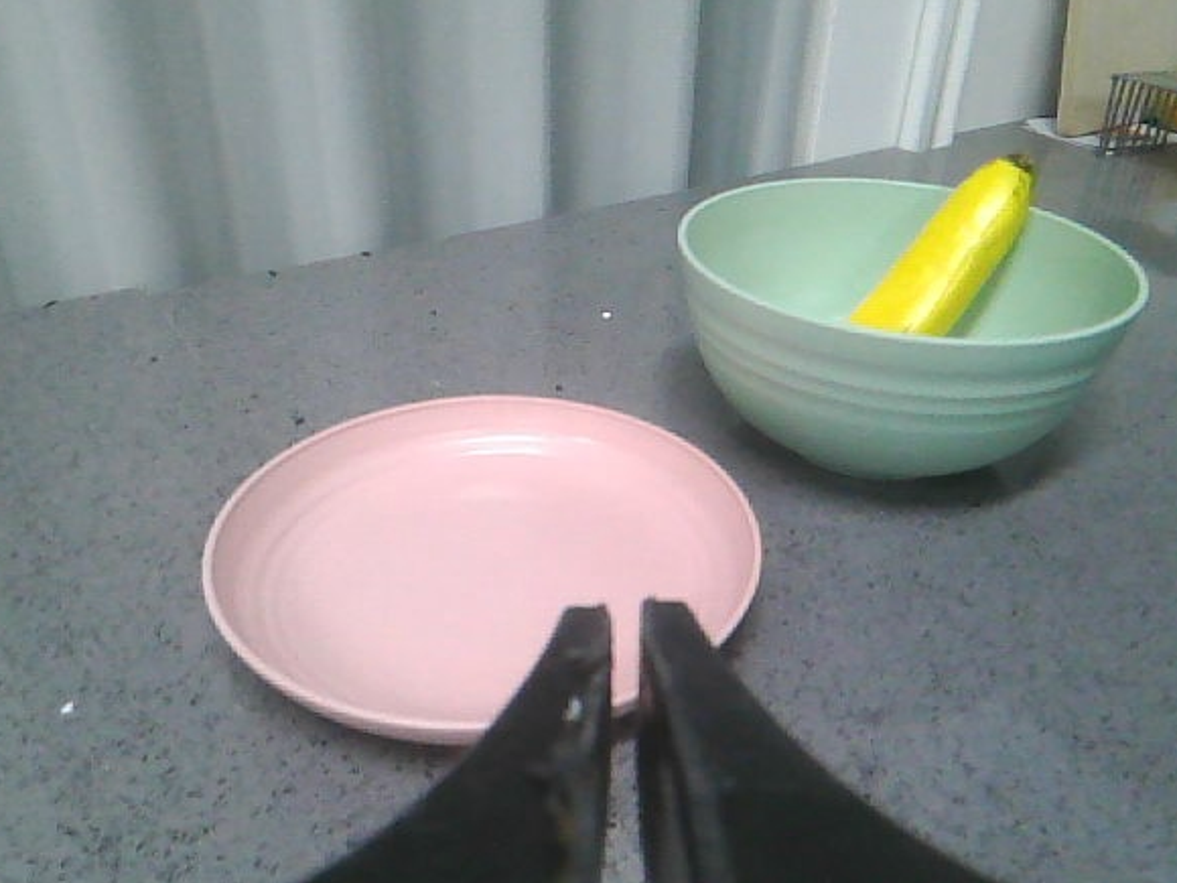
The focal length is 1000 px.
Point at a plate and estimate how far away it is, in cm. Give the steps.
Location: (394, 569)
Endpoints: (214, 619), (749, 509)
Span in pixels = √((749 − 214)² + (619 − 509)²) = 546 px
Physical span ≈ 18.9 cm
Distance from the camera = focal length × physical span ÷ span in pixels = 1000 × 18.9 ÷ 546 = 34.6 cm
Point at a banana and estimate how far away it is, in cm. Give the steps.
Location: (968, 236)
Endpoints: (925, 227), (988, 279)
Span in pixels = √((988 − 925)² + (279 − 227)²) = 82 px
Physical span ≈ 3.8 cm
Distance from the camera = focal length × physical span ÷ span in pixels = 1000 × 3.8 ÷ 82 = 46.3 cm
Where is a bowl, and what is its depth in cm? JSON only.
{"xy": [782, 256], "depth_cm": 51.6}
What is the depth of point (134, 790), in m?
0.29
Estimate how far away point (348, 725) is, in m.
0.30
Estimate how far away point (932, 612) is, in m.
0.38
